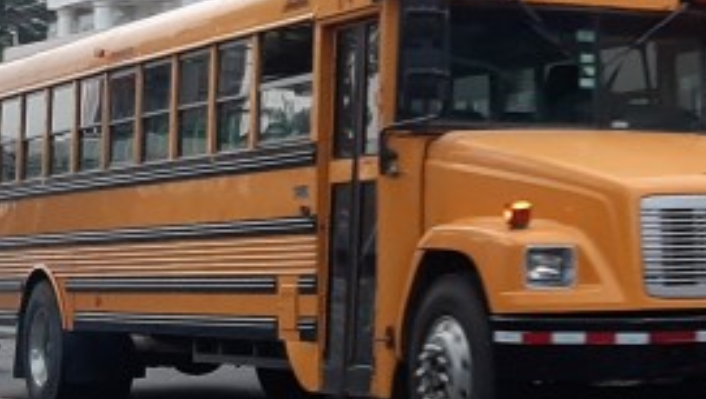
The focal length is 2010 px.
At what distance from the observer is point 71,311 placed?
15980 mm

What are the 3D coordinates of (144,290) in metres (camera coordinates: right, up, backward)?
(-1.52, -0.66, -14.66)

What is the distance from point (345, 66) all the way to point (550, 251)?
231 cm

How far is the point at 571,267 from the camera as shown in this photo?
10.2 meters

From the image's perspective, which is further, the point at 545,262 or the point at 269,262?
the point at 269,262

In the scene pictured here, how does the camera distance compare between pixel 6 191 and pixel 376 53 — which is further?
pixel 6 191

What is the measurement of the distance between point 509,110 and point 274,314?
2.25 m

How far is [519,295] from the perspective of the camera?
10145 mm

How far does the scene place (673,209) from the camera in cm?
1020

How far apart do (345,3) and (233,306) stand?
7.87ft

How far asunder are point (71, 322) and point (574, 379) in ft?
22.1

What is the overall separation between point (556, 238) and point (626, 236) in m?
0.37

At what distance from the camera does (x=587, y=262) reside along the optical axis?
1021 cm

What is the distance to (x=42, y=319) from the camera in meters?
16.6

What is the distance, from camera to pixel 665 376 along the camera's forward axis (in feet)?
33.6

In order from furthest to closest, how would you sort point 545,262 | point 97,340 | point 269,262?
point 97,340 → point 269,262 → point 545,262

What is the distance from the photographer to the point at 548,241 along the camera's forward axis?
402 inches

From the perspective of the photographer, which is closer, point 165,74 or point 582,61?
point 582,61

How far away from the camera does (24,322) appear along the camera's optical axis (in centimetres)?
1700

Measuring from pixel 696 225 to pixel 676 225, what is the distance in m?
0.13

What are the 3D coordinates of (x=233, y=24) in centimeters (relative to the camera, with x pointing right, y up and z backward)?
(-80, 116, -1342)

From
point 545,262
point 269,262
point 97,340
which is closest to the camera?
point 545,262

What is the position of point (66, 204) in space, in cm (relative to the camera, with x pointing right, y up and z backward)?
(-230, -4, -1616)
